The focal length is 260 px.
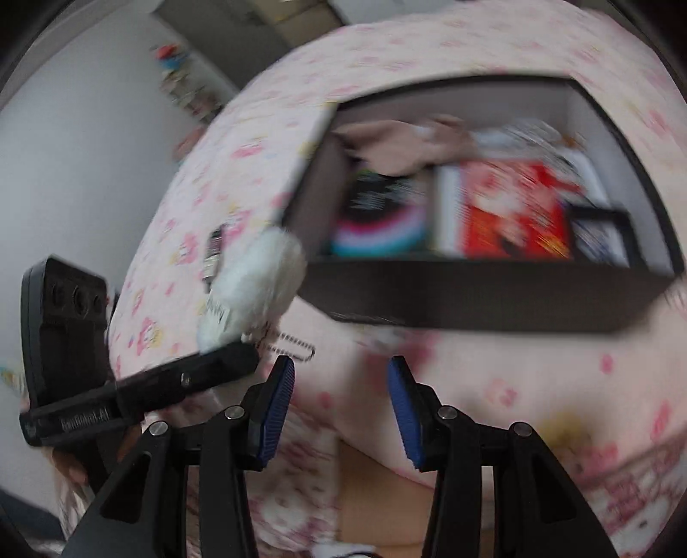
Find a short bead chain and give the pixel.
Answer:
(291, 344)

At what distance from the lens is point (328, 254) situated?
0.817ft

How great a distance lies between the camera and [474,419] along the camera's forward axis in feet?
0.548

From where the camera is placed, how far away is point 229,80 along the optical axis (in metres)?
1.842

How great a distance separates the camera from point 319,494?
16.3 centimetres

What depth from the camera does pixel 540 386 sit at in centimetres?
14.8

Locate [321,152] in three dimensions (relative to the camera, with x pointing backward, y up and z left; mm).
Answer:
(-243, 145, 19)

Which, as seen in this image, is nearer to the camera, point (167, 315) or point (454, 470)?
point (454, 470)

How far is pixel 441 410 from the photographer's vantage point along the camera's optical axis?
7.2cm

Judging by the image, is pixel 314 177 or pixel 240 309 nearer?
pixel 240 309

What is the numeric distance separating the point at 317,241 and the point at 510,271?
177 mm

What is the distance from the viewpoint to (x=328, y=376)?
244 millimetres

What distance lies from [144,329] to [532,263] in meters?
0.592

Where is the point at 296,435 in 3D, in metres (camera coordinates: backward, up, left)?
(-0.203, -0.122, 0.037)

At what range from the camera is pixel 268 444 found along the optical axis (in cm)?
6.9

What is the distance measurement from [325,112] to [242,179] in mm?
215

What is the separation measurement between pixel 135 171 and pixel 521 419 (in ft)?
7.950

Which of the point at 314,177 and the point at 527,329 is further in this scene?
the point at 314,177
